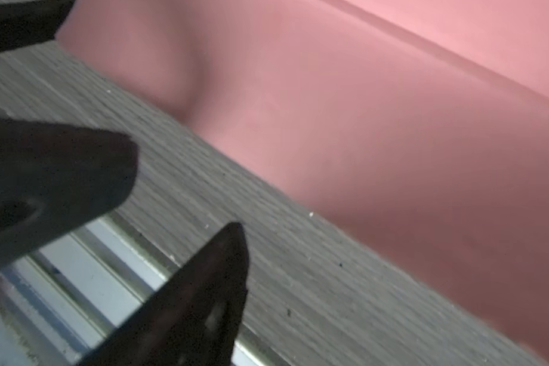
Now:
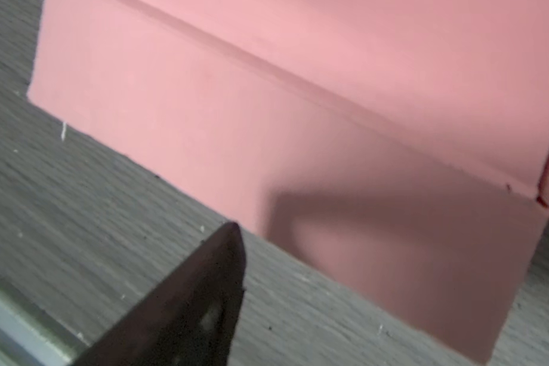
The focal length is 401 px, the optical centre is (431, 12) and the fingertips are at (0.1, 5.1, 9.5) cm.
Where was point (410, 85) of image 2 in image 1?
[507, 30]
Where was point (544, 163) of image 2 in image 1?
out of view
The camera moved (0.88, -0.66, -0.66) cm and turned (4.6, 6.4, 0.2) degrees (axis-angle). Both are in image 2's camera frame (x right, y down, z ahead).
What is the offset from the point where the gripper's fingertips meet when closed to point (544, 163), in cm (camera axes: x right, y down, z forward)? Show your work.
Match in image 1: out of view, so can't triangulate
Depth by eye ~ 8.2 cm
Right of the camera ~ 2.3 cm
Down from the camera ~ 2.9 cm
Offset = (right, down, depth) - fingertips = (2.3, 2.9, 8.2) - (0.1, 5.1, 9.5) = (2.2, -2.2, -1.3) cm
Is that point where the fingertips would close? no
